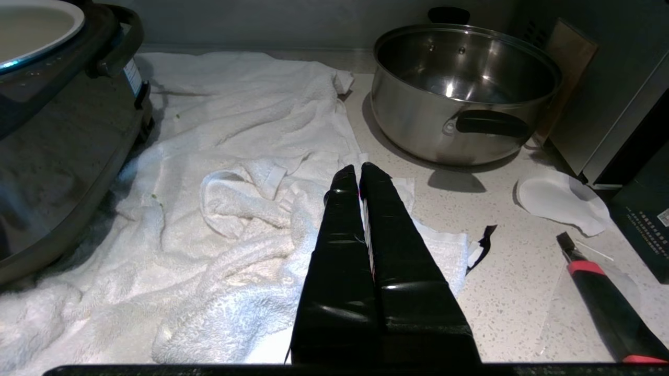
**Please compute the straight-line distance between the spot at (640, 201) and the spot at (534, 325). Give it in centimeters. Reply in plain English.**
Straight-line distance, the spot at (640, 201) to the spot at (534, 325): 21.4 cm.

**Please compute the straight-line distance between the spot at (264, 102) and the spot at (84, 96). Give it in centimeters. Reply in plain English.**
Straight-line distance, the spot at (264, 102) to the spot at (84, 96): 25.2 cm.

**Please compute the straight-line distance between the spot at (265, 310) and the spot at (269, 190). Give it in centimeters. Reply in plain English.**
Straight-line distance, the spot at (265, 310) to the spot at (269, 190): 17.6 cm.

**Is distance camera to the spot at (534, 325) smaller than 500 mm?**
yes

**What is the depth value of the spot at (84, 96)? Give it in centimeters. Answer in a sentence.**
In camera coordinates, the spot at (84, 96) has a depth of 33.4 cm.

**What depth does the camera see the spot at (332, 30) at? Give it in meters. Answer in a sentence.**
Along the camera's viewing axis, the spot at (332, 30) is 0.642 m out.

